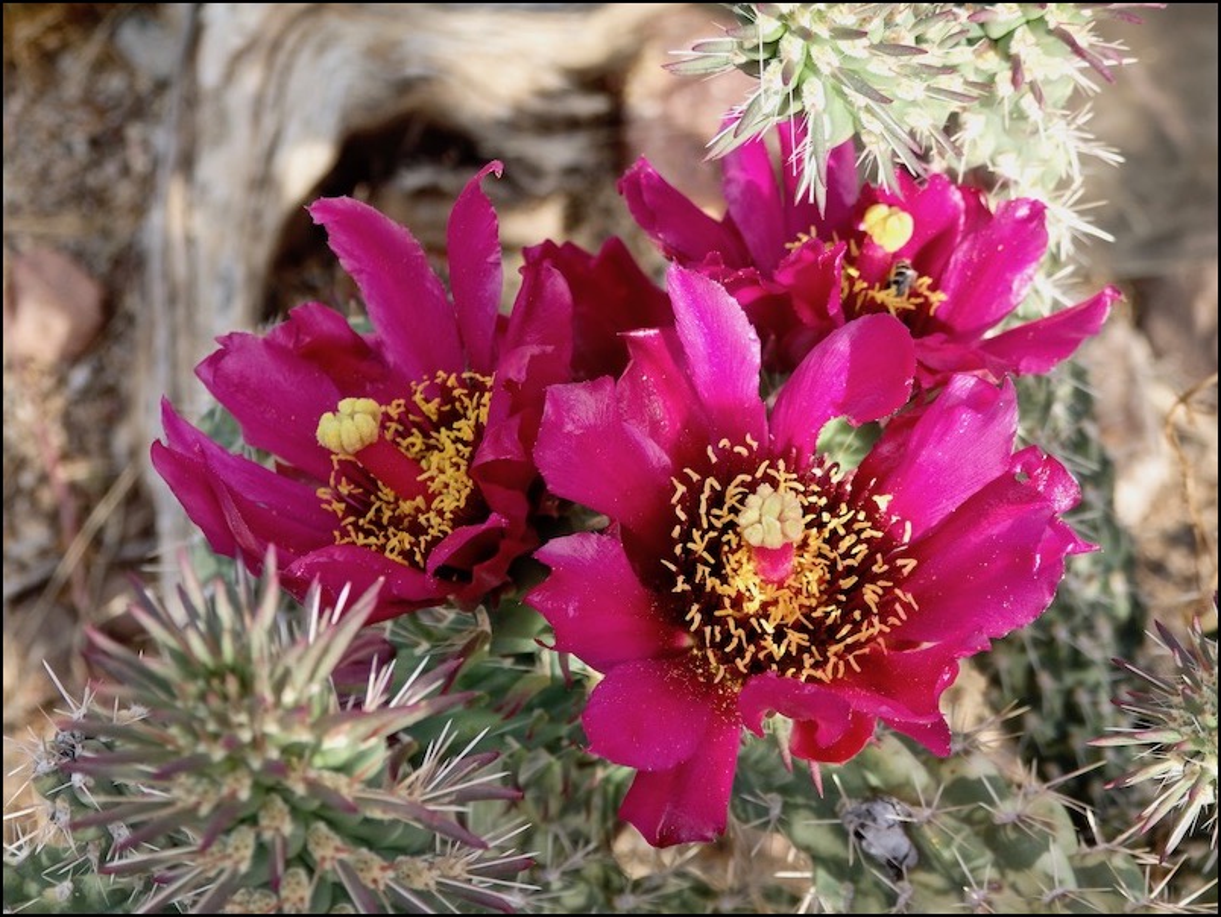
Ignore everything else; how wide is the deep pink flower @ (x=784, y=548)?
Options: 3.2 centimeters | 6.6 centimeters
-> 6.6 centimeters
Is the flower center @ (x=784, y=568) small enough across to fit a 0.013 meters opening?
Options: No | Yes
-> No
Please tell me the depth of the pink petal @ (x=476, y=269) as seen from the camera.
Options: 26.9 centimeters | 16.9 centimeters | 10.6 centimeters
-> 26.9 centimeters
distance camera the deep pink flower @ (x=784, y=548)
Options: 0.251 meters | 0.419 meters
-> 0.251 meters
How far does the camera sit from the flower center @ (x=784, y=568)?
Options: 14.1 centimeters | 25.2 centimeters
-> 25.2 centimeters
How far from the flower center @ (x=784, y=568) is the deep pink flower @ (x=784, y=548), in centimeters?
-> 0.3 centimeters.
